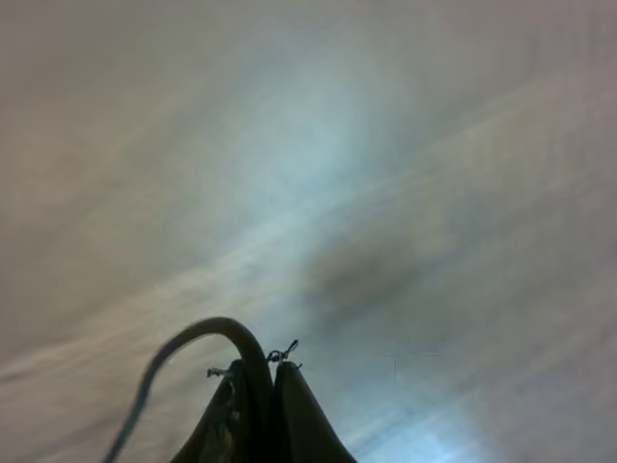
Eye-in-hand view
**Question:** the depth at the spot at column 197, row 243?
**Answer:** Along the camera's viewing axis, the spot at column 197, row 243 is 32.0cm out.

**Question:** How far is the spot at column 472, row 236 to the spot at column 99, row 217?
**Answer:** The spot at column 472, row 236 and the spot at column 99, row 217 are 28.7cm apart.

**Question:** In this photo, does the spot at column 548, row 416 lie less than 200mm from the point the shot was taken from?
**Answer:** no

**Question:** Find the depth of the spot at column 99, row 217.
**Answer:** The spot at column 99, row 217 lies at roughly 32.4cm from the camera.

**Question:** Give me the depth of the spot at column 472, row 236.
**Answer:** The spot at column 472, row 236 is at a depth of 30.8cm.

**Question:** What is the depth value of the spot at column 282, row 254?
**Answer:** The spot at column 282, row 254 is at a depth of 31.6cm.

